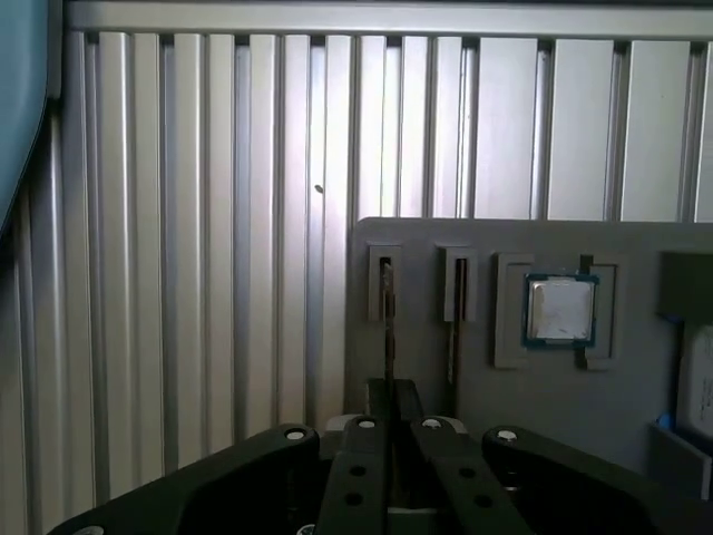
<question>If someone blew on the square silver processor at 560,314 from the side facing the middle of the photo, which way would it drift in the image, right or left?</question>
<answer>right</answer>
<question>To slide the square silver processor at 560,314 toward the centre of the photo, which side of it should you push on, left or right?</question>
<answer>right</answer>
<question>Dragging the grey parts holder at 593,398 to the left in the image: away from the centre or toward the centre?</question>
<answer>toward the centre</answer>
